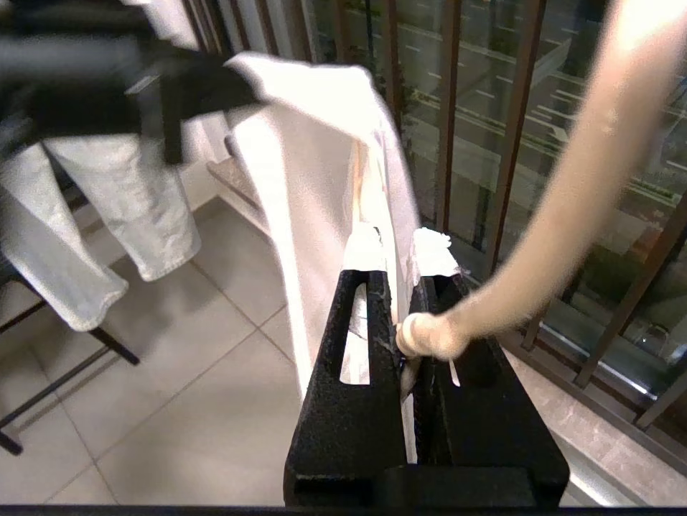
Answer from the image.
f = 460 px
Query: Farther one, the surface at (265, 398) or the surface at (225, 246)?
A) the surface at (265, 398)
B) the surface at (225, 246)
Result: B
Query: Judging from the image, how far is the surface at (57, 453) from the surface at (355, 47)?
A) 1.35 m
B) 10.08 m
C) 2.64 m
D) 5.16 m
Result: A
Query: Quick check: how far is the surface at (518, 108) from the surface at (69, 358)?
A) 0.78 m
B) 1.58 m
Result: B
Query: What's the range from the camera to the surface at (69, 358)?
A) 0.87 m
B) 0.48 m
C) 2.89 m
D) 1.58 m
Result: D
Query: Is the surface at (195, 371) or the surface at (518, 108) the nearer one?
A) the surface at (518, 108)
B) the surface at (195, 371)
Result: A
